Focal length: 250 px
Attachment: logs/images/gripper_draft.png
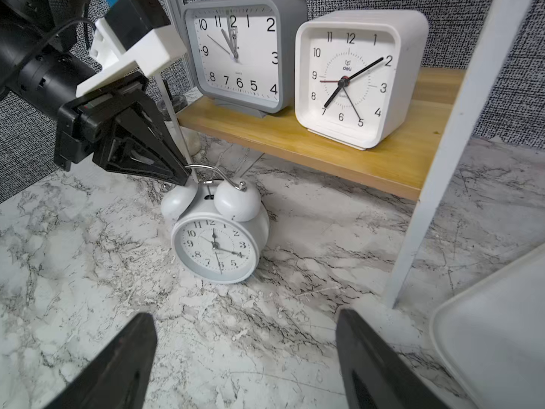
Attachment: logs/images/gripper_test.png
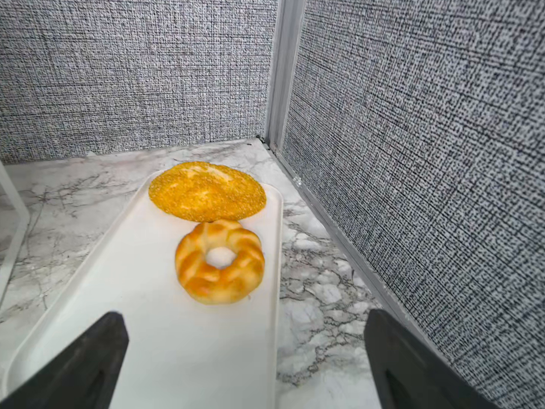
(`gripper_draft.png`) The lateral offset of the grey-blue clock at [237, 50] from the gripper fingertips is 1 cm to the left.
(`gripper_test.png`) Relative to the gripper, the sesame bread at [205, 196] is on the left.
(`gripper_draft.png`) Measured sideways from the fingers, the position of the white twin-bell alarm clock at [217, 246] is 3 cm to the left.
